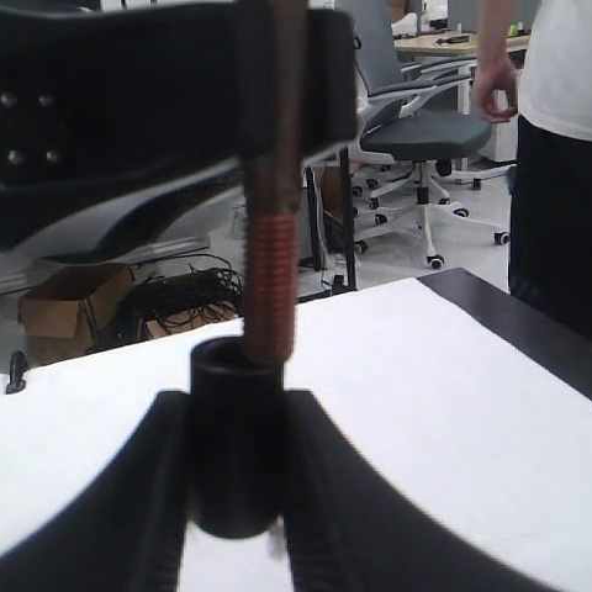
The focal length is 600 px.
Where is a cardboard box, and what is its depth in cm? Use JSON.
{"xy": [63, 313], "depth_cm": 203.5}
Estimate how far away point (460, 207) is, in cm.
286.9
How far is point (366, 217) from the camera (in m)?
3.04
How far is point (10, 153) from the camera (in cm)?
12.6
